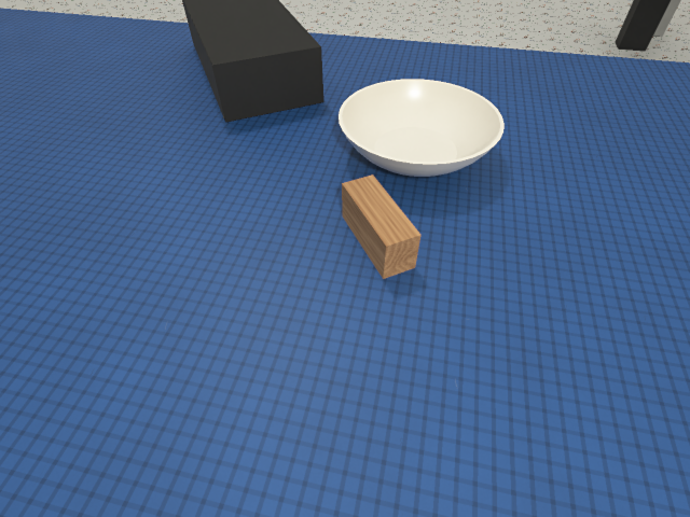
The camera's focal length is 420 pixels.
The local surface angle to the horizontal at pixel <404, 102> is 50 degrees.
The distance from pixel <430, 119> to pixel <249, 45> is 19 centimeters.
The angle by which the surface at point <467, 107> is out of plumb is 33 degrees.
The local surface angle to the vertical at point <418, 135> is 90 degrees.
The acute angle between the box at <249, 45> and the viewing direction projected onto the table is 22 degrees.
